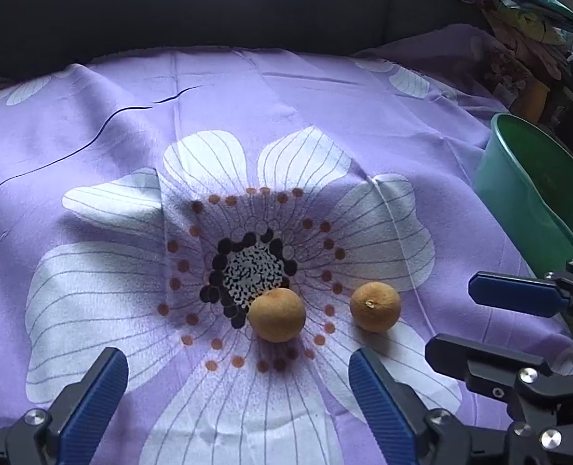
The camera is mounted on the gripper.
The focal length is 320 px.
Operator: Please tell me the depth of the spot at (x=171, y=209) as seen from the camera.
[a] 9.2 cm
[b] 15.1 cm
Robot: [b]
Operator: Does the spot at (x=300, y=198) fall at a range of less than 40 cm from the camera?
[a] Yes
[b] No
Robot: [a]
Operator: What's the depth to the spot at (x=502, y=342)?
[a] 8.6 cm
[b] 4.9 cm
[c] 15.2 cm
Robot: [c]
Operator: Estimate the camera's range to the spot at (x=303, y=63).
[a] 18.2 cm
[b] 37.7 cm
Robot: [b]
Operator: What's the z-distance of the spot at (x=453, y=292) from the camera?
[a] 8.1 cm
[b] 37.0 cm
[c] 17.4 cm
Robot: [c]
